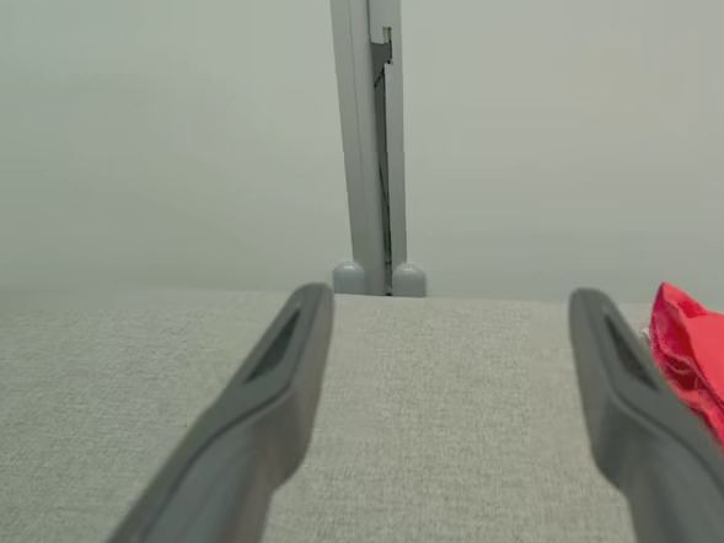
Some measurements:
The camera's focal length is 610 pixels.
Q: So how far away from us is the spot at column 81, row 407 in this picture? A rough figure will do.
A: The spot at column 81, row 407 lies at roughly 315 mm from the camera.
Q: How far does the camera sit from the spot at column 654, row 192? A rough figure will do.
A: Looking through the camera, the spot at column 654, row 192 is about 591 mm away.
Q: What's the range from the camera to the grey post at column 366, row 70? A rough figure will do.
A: The depth of the grey post at column 366, row 70 is 610 mm.
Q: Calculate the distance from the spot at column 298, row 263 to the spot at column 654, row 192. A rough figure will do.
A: The 3D distance between the spot at column 298, row 263 and the spot at column 654, row 192 comes to 406 mm.
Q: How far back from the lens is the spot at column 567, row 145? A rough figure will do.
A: The distance between the lens and the spot at column 567, row 145 is 590 mm.
